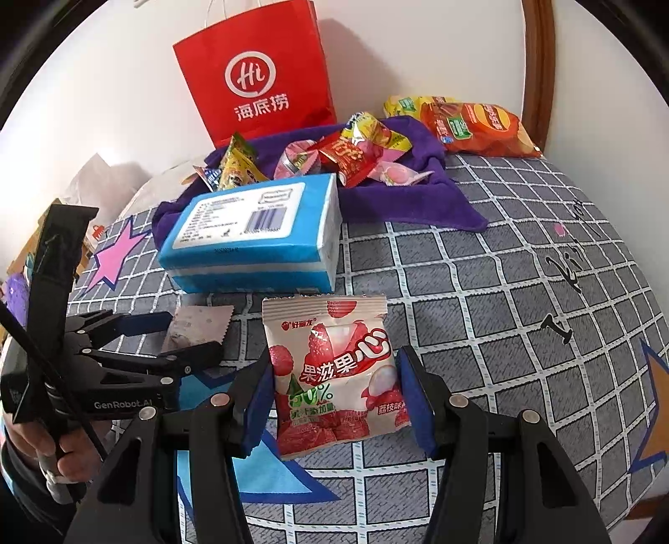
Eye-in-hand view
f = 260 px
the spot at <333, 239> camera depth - 200 millimeters
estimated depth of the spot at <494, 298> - 175 millimeters
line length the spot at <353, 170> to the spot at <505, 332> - 222 millimeters
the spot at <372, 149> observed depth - 286 millimeters
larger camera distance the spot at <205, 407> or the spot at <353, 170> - the spot at <353, 170>
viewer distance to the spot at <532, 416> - 57 millimeters
